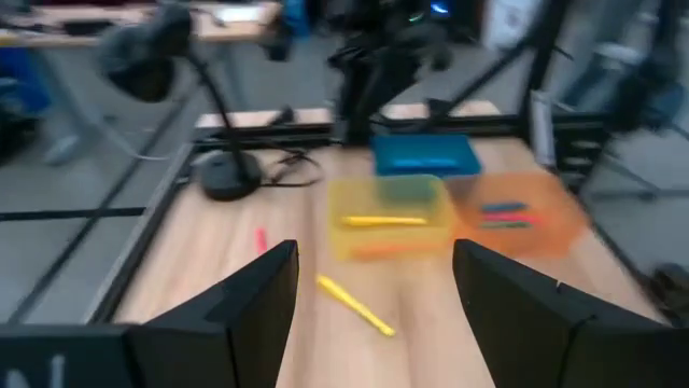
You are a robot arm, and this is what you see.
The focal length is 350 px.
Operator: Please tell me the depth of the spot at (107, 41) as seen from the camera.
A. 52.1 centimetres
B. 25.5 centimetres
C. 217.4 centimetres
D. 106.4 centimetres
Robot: A
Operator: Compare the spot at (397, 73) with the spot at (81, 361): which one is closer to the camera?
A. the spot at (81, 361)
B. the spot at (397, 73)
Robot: A
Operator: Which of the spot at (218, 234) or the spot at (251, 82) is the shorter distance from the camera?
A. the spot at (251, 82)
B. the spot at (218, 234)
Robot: B
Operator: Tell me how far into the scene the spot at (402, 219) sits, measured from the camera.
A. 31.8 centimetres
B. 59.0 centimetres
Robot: B
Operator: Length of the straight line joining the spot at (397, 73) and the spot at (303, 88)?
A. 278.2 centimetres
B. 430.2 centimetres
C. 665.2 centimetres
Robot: A
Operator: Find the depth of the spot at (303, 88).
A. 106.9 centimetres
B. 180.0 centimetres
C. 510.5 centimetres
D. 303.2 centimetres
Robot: D
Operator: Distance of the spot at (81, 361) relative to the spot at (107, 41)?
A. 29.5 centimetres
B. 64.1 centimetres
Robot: B
